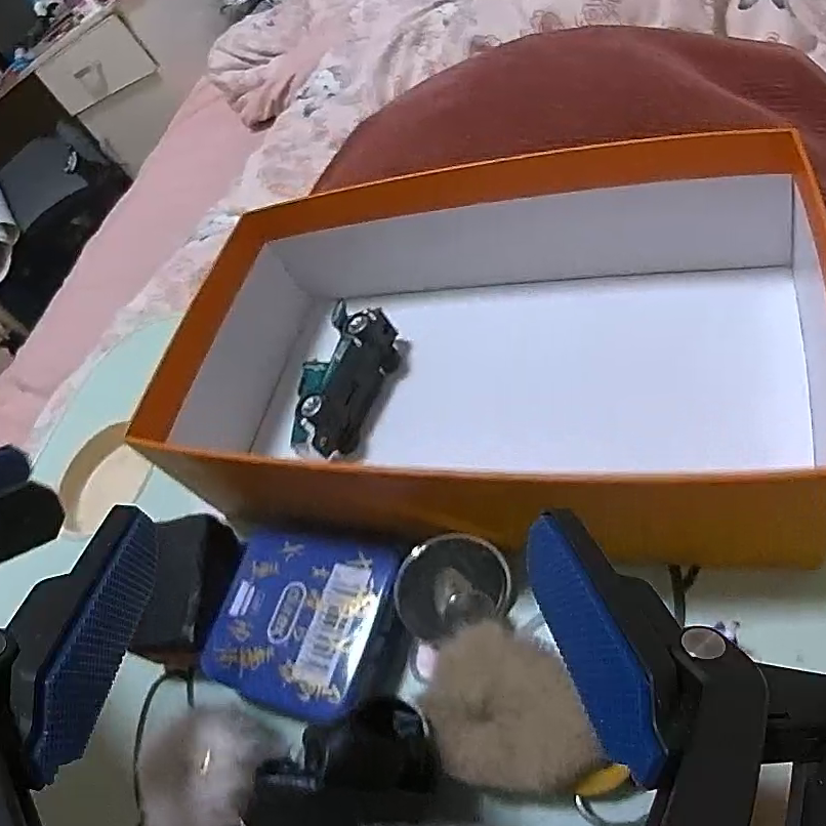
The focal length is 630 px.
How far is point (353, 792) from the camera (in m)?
0.114
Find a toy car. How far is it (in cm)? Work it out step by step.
Pixel: (338, 395)
Endpoints: (307, 362), (377, 398)
Apparent size = √((377 − 307)² + (398 − 362)²) = 79 px
Real size ≈ 3.0 cm
Depth = focal length × real size / apparent size = 630 × 3.0 / 79 = 23.9 cm
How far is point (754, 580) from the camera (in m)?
0.137
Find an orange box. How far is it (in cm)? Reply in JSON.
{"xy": [708, 432], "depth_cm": 17.0}
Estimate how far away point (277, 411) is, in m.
0.250
